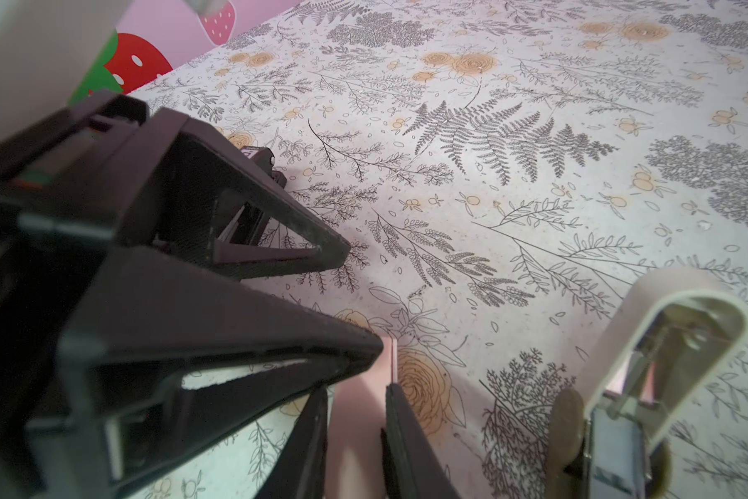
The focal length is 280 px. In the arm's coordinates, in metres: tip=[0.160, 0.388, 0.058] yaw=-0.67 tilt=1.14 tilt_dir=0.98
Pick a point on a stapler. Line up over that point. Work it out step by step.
Stapler: pixel (681, 324)
Spot straight below the gripper: (353, 402)
Gap right in the picture ≈ 0.097 m
Gap up in the picture ≈ 0.013 m
Picture right, in the arm's axes = (cos(yaw), sin(yaw)) = (cos(-0.67), sin(-0.67)) = (0.784, -0.621)
Picture up, in the arm's axes = (-sin(yaw), cos(yaw)) = (0.621, 0.784)
Move = gap right × picture right + gap up × picture up = 0.097 × (0.784, -0.621) + 0.013 × (0.621, 0.784) = (0.084, -0.050) m
Target = tip + move = (0.160, 0.388) + (0.084, -0.050) = (0.244, 0.338) m
Length of the move = √(0.084² + (-0.050)²) = 0.098 m
Already lined up (within 0.02 m)? 0.098 ≥ 0.02, so no
